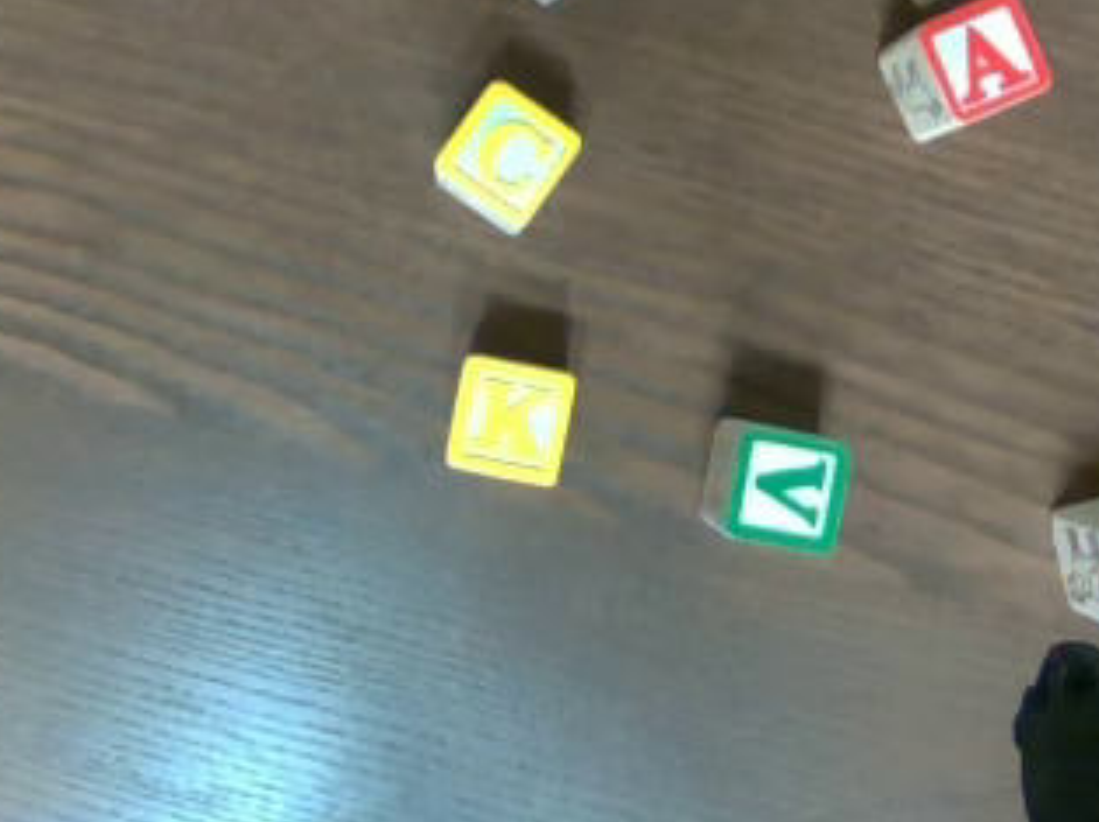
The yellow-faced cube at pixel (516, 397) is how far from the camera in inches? About 11.9 inches.
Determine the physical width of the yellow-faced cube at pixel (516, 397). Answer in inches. About 1.1 inches.
